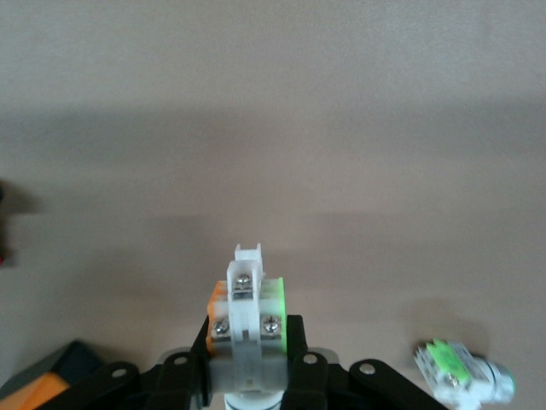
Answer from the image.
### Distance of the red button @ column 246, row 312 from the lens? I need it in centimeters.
12.3 centimeters

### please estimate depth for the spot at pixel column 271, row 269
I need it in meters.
0.224 meters

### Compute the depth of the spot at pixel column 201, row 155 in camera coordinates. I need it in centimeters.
19.6 centimeters

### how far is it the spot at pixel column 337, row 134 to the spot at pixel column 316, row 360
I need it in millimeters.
125 millimeters

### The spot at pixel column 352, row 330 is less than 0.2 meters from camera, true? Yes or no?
no

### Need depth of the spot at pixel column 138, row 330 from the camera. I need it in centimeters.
24.3 centimeters

